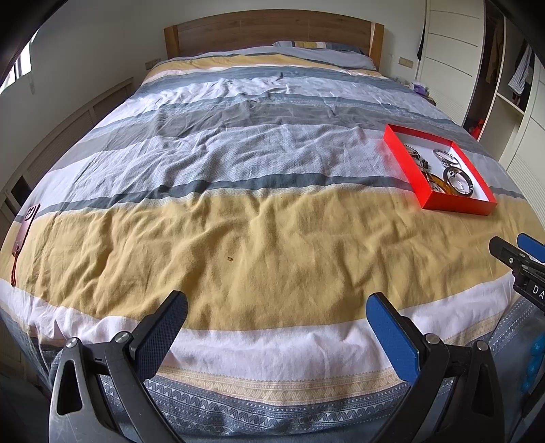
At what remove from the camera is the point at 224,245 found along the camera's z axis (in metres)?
0.214

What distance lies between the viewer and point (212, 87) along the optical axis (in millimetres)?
652

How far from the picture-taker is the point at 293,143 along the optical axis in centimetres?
34.5

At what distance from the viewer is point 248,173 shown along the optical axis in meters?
0.292

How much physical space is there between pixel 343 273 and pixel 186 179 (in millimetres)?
248

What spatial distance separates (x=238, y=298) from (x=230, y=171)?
19.1 centimetres

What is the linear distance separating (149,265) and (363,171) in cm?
32.4

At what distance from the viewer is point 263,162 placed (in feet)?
1.004

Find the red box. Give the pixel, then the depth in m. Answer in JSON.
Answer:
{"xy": [456, 205], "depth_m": 0.248}

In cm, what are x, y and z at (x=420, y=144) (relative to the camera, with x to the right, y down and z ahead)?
(32.9, -19.9, 36.8)

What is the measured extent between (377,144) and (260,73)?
2.626ft

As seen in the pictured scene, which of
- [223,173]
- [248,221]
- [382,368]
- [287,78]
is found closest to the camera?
[382,368]

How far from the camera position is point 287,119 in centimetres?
41.4

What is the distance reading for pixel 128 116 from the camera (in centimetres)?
53.8

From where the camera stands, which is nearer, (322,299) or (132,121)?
(322,299)

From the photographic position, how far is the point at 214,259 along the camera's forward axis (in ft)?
0.668

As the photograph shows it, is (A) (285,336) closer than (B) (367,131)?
Yes

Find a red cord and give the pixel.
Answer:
[14, 267]

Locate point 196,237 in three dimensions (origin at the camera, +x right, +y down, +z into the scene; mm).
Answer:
(-88, 5, 217)
